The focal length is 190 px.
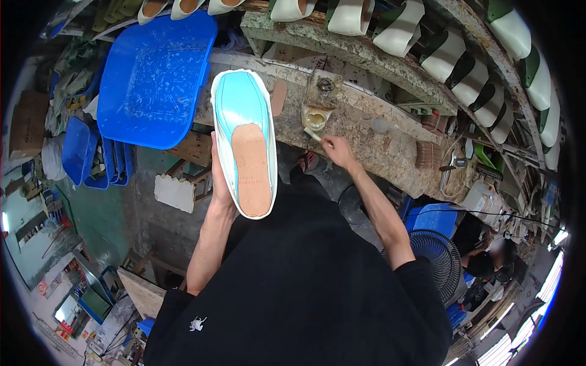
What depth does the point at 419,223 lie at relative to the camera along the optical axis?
48.04 inches

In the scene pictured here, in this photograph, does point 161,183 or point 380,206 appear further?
point 161,183

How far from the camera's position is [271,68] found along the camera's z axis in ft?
1.974

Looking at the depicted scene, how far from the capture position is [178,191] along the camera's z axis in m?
1.036

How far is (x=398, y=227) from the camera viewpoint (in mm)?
386

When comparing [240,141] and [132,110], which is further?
[132,110]

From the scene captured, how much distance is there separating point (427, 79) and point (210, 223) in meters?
0.647

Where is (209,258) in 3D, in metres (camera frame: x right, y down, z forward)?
(-0.157, 0.153, 0.344)

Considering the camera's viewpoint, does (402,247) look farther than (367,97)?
No

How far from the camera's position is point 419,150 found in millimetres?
671

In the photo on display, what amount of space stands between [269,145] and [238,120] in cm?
5.9

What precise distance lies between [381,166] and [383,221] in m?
0.376

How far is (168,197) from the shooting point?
1.055m

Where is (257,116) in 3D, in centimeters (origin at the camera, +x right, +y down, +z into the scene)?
(-4.3, -10.1, 26.5)

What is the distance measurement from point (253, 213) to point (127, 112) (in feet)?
2.902

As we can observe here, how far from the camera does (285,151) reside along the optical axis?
4.571ft

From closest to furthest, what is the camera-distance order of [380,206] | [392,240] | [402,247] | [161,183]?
[402,247], [392,240], [380,206], [161,183]

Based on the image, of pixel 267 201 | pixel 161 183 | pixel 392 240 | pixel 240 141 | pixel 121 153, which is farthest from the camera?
pixel 121 153

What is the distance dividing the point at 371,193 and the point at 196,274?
0.470m

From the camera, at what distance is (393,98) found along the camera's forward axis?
2.030 feet

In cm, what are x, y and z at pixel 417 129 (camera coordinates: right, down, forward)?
(58.5, -24.5, 66.1)

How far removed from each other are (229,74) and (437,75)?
0.456 metres

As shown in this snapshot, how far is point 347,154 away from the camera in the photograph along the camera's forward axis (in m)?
0.545
